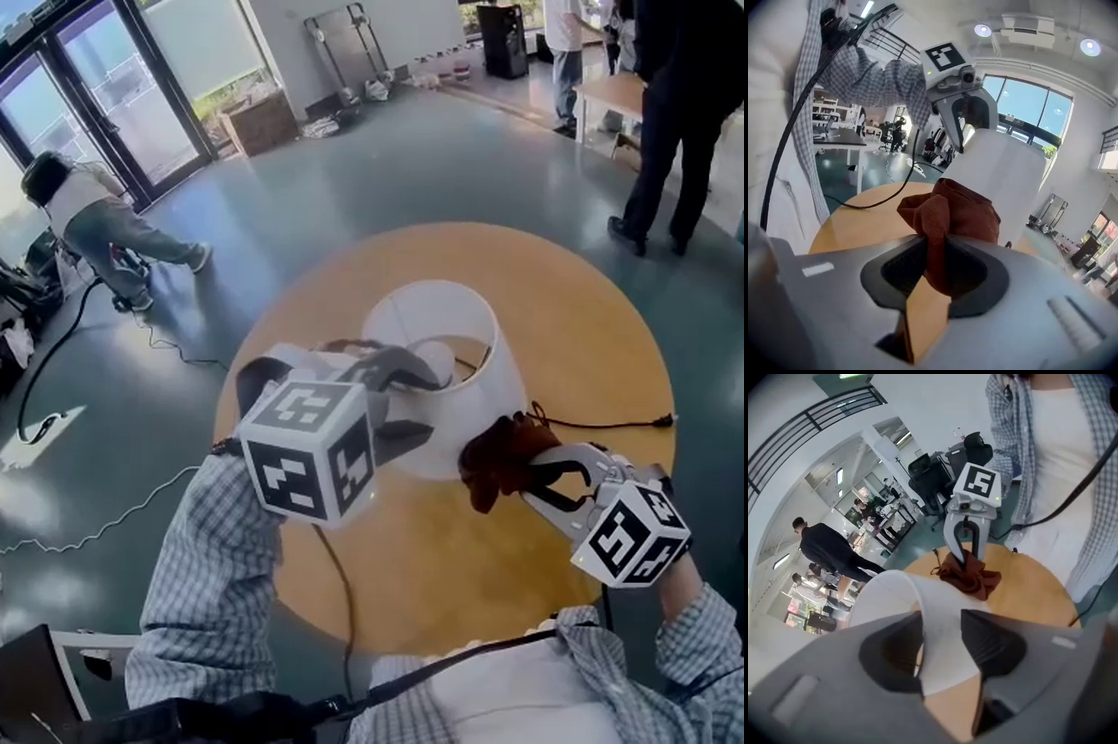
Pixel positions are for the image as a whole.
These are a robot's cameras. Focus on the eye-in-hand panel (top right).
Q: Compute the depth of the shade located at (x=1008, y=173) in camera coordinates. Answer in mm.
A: Roughly 125 millimetres from the viewpoint.
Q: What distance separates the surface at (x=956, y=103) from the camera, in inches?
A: 6.1 inches.
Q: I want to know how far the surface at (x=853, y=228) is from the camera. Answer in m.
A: Depth: 0.301 metres.
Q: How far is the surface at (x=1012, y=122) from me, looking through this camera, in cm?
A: It's 270.3 centimetres away.
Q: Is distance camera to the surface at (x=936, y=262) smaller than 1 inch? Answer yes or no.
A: no
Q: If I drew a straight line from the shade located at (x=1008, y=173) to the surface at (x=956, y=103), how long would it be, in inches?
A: About 5.6 inches, straight-line.
